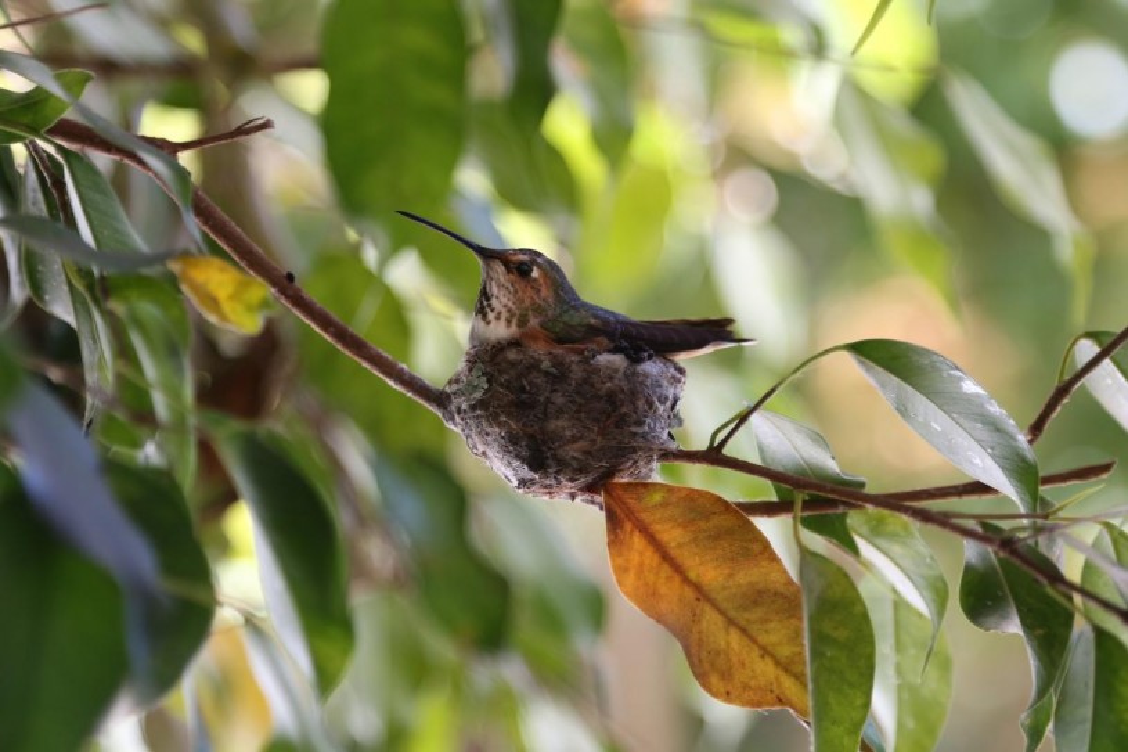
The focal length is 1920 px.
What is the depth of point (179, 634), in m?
0.331
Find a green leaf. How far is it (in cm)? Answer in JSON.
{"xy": [295, 554], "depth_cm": 39.2}
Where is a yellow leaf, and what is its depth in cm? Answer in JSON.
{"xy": [712, 592], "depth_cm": 34.2}
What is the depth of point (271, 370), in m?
0.578
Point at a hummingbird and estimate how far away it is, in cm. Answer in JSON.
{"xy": [566, 316], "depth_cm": 45.1}
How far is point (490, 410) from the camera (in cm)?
39.4
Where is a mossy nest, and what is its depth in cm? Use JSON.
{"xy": [565, 417], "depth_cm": 39.2}
